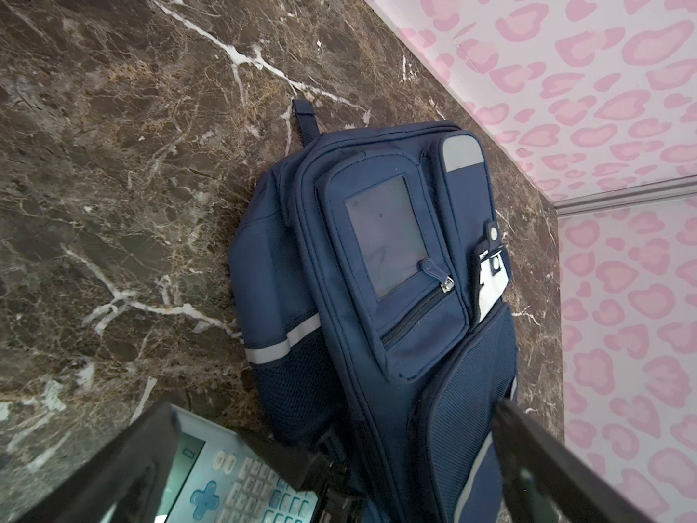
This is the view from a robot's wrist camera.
> Does the extended centerline of the gripper come within 0.037 m of the navy strap near (302, 106)?
no
> Does the extended centerline of the gripper come within 0.027 m of the bag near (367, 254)?
no
> Compute the left/right, up/down and forward/back components of the move to the calculator, in the hand frame.
0.08 m to the left, then 0.17 m down, then 0.07 m forward
> Are my finger tips less than 0.5 m off from the metal zip slider near (428, 264)?
yes
> how far ahead along the gripper direction is the bag
approximately 0.16 m
> The navy strap near (302, 106): how far in front of the fingers, along the direction the hand points?
approximately 0.30 m
